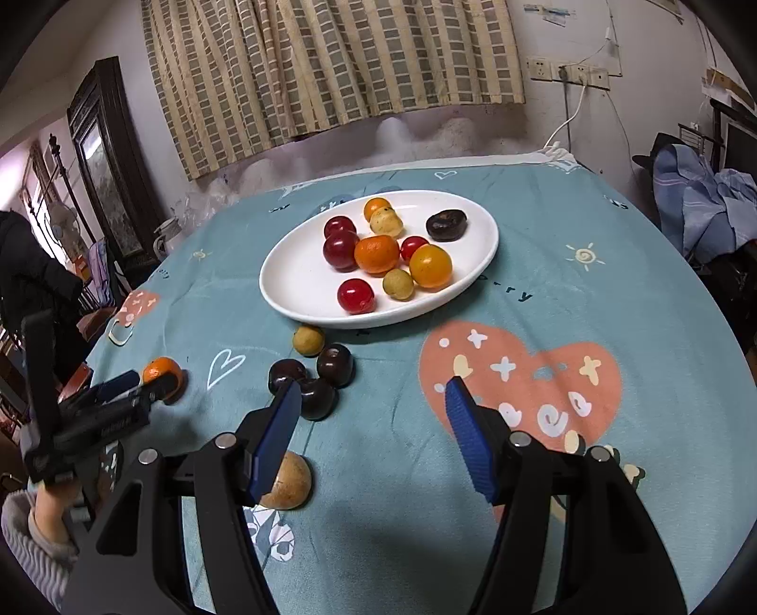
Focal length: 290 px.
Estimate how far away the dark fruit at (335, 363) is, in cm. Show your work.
True span ≈ 2.8 cm
Edge pixels: (320, 353), (352, 374)
Span in pixels = √((352 − 320)² + (374 − 353)²) = 38 px
Depth = focal length × true span / span in pixels = 290 × 2.8 / 38 = 21.4 cm
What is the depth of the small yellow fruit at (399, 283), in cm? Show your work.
True span ≈ 2.4 cm
Edge pixels: (388, 294), (409, 274)
Span in pixels = √((409 − 388)² + (294 − 274)²) = 29 px
Depth = focal length × true span / span in pixels = 290 × 2.4 / 29 = 24.0 cm
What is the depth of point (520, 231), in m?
0.295
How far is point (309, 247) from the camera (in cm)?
36.5
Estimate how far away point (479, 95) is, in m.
0.668
